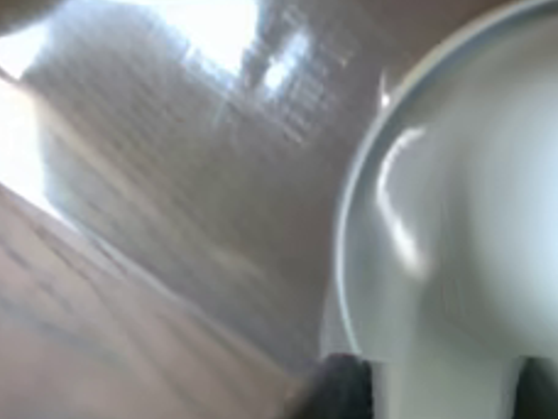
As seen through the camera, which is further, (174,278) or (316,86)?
(174,278)

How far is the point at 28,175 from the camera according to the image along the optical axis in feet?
0.797

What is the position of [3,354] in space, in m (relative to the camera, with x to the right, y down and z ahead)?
(-0.080, 0.042, 0.264)

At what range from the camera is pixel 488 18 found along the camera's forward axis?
0.201 meters

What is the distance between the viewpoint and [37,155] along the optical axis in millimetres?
240

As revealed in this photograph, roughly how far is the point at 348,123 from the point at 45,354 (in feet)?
0.384

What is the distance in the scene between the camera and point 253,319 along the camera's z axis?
0.245 m

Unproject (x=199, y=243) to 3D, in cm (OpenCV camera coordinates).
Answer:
(-2.2, 0.9, 24.0)

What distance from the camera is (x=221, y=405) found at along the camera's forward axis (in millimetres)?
256

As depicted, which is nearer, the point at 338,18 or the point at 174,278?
the point at 338,18

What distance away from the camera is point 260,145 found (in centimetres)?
22.7

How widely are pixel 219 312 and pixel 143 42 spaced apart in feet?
0.266

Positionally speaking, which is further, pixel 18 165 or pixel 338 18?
pixel 18 165

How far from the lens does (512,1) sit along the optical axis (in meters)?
0.201

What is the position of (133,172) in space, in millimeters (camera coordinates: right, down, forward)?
(-40, -11, 237)

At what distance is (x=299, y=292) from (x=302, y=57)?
0.069m

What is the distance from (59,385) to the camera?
0.865 feet

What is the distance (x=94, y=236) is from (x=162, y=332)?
35mm

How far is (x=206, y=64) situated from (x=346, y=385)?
146mm

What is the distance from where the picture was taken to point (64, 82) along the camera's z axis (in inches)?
9.13
